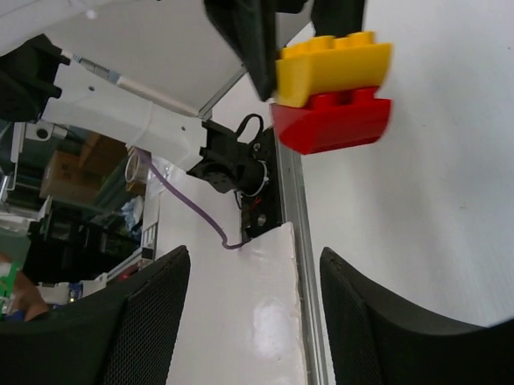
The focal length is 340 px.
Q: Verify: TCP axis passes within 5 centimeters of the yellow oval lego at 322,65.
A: no
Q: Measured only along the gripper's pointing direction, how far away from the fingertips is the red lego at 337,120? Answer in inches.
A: It's 1.0 inches.
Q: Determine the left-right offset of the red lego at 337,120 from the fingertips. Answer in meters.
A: It comes to 0.031 meters to the right.
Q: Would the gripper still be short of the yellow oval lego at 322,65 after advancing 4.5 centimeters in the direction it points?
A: no
